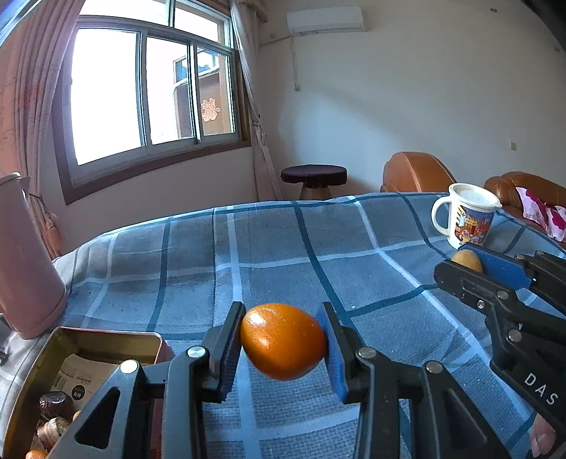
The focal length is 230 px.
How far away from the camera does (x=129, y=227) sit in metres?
0.34

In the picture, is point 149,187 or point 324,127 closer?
point 149,187

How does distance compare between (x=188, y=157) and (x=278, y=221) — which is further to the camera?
(x=188, y=157)

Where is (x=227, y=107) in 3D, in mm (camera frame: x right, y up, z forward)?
(-542, 1238, 2052)

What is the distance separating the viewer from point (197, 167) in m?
1.59

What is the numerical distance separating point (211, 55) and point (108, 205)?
168.8 cm

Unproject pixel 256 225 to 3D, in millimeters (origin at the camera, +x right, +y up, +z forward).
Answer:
(-39, 6, 340)

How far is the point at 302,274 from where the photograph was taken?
0.928 ft

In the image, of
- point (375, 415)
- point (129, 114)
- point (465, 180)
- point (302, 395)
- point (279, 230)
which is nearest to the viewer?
point (375, 415)

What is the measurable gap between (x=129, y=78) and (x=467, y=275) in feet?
5.43

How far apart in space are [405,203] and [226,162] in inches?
70.96

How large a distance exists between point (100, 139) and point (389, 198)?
134.7cm

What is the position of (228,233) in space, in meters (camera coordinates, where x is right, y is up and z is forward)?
(-0.079, -0.005, 0.332)

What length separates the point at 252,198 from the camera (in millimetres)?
2423

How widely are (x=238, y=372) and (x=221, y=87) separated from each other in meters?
2.40

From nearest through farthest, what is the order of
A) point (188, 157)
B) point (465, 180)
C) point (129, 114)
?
point (129, 114) → point (188, 157) → point (465, 180)

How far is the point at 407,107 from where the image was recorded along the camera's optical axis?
1.86 meters

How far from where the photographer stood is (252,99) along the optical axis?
6.735 feet

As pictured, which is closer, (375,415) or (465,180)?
(375,415)

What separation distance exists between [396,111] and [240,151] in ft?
5.34

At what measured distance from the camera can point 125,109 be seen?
3.299ft

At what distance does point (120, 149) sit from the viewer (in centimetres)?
103.8

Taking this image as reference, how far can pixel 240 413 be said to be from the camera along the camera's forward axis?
12.4cm
